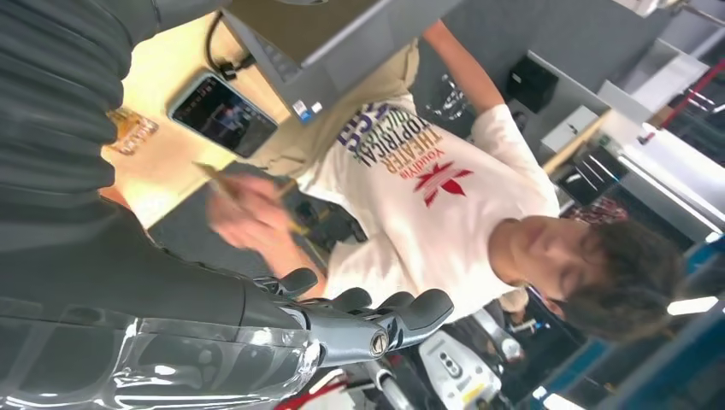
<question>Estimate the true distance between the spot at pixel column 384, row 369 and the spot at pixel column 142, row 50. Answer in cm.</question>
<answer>about 184.2 centimetres</answer>
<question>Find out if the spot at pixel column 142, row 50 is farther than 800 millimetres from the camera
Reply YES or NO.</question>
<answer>NO</answer>
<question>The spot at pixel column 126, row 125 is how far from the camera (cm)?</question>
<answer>about 40.9 centimetres</answer>
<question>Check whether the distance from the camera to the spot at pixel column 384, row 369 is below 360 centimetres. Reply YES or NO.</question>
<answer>YES</answer>
